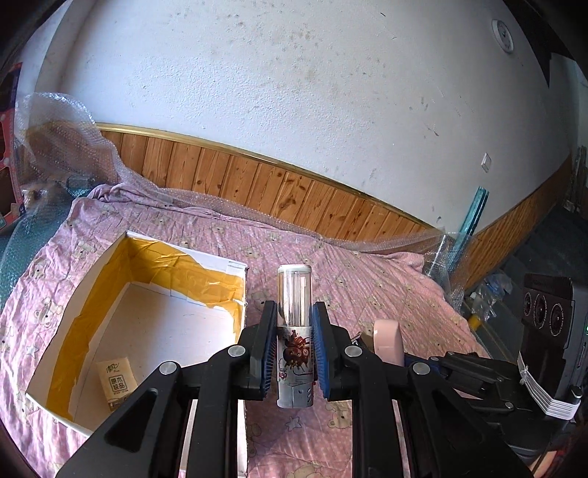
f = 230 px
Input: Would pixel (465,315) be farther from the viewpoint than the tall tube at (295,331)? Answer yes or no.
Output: Yes
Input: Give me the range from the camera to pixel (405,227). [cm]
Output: Roughly 94.0cm from the viewpoint.
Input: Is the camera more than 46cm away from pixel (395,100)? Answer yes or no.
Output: Yes
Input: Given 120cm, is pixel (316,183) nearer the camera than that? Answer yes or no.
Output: Yes
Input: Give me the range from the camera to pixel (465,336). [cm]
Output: Maybe 64.1cm.
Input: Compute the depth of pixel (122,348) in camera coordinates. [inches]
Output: It's 9.8in away.
